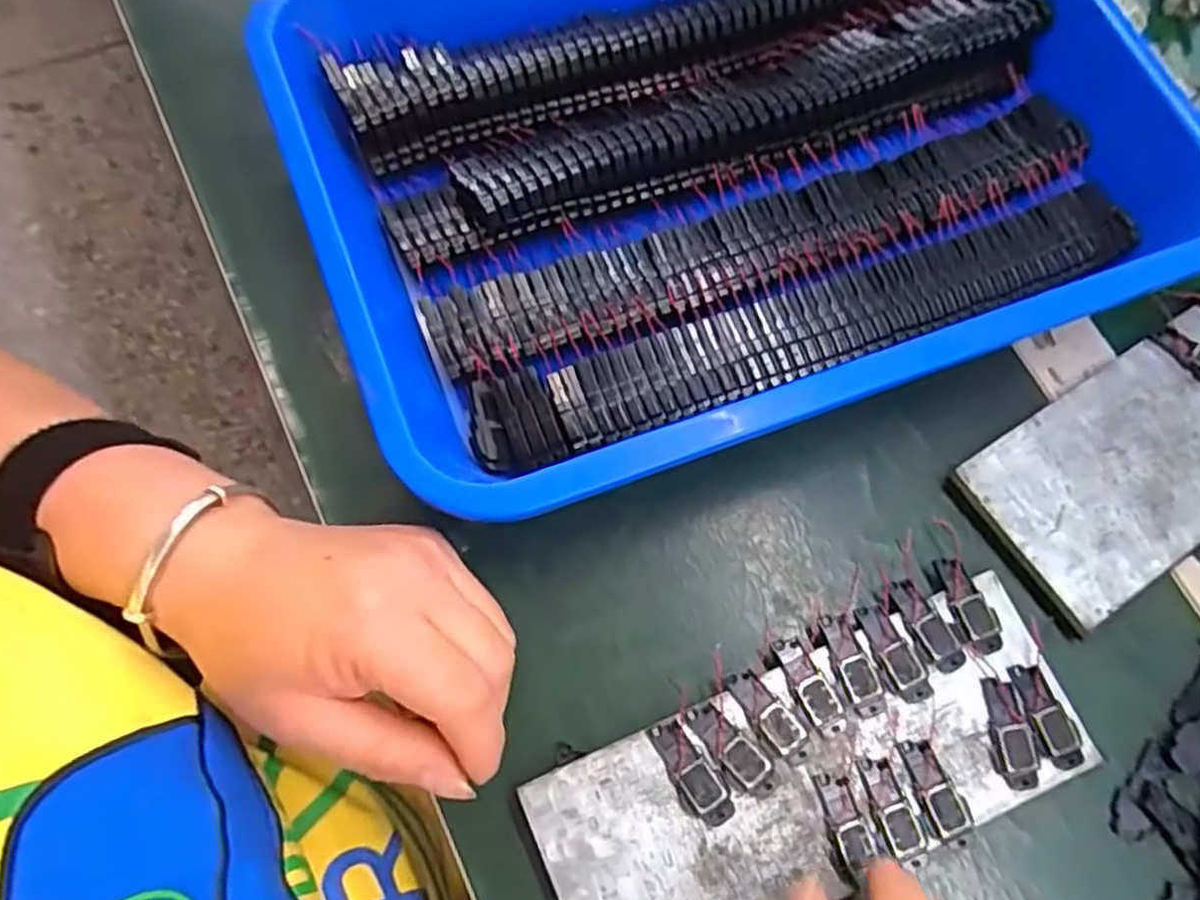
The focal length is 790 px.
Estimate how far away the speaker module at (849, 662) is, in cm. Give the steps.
Endpoints: (827, 620), (874, 715)
Physical size: about 3.9 cm
Size in pixels = sqrt((874 - 827)^2 + (715 - 620)^2) = 106 px
Distance = focal length * physical size / size in pixels = 790 * 3.9 / 106 = 29.1 cm
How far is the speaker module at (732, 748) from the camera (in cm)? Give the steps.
Endpoints: (698, 706), (766, 790)
Physical size: about 3.8 cm
Size in pixels = sqrt((766 - 698)^2 + (790 - 706)^2) = 108 px
Distance = focal length * physical size / size in pixels = 790 * 3.8 / 108 = 27.8 cm
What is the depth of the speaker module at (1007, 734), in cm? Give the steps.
Endpoints: (996, 678), (1025, 790)
Physical size: about 4.2 cm
Size in pixels = sqrt((1025 - 996)^2 + (790 - 678)^2) = 116 px
Distance = focal length * physical size / size in pixels = 790 * 4.2 / 116 = 28.6 cm
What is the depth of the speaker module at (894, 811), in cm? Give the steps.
Endpoints: (869, 760), (914, 860)
Physical size: about 3.8 cm
Size in pixels = sqrt((914 - 869)^2 + (860 - 760)^2) = 110 px
Distance = focal length * physical size / size in pixels = 790 * 3.8 / 110 = 27.3 cm
